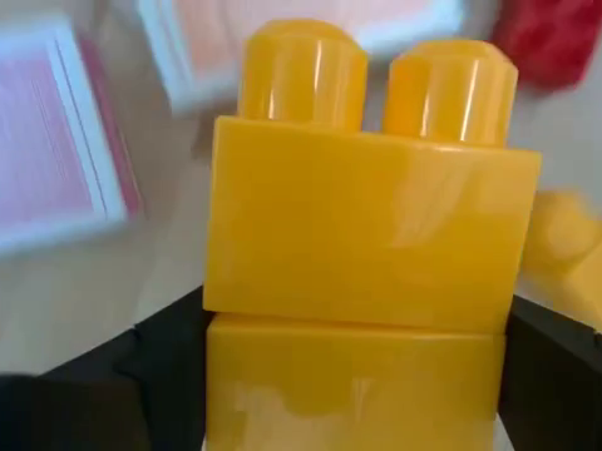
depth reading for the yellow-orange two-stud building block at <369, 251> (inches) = 3.0
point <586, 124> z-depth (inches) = 6.4
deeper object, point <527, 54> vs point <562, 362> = point <527, 54>
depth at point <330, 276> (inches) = 3.0
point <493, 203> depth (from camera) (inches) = 3.0
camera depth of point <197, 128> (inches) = 5.9
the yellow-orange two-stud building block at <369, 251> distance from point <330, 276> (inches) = 0.3
